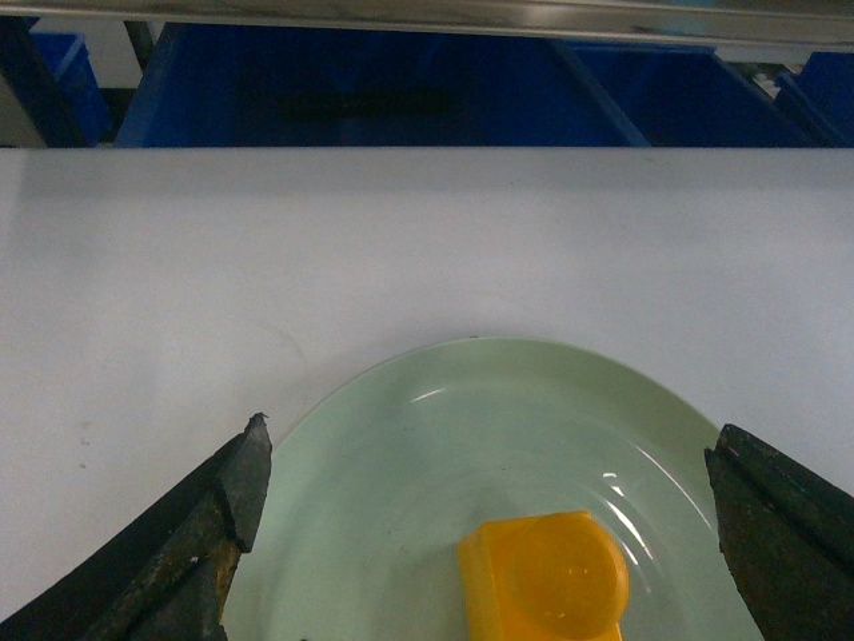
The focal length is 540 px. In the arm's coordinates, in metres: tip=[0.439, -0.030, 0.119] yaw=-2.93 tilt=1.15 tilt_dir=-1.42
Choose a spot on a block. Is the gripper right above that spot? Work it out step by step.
Block: pixel (549, 582)
Going straight down, the gripper lands at: (440, 556)
Gap right in the image: about 0.017 m
Gap up in the image: about -0.018 m
Image right, in the arm's axes = (cos(yaw), sin(yaw)) = (cos(-2.93), sin(-2.93)) = (-0.978, -0.210)
Image up, in the arm's axes = (-sin(yaw), cos(yaw)) = (0.210, -0.978)
Move = gap right * image right + gap up * image up = 0.017 * (-0.978, -0.210) + (-0.018) * (0.210, -0.978) = (-0.020, 0.014) m
Goal = tip + move = (0.439, -0.030) + (-0.020, 0.014) = (0.419, -0.016) m
Length of the move = sqrt((-0.020)^2 + 0.014^2) = 0.024 m
Lined up (within 0.02 m)? 0.024 >= 0.02, so no
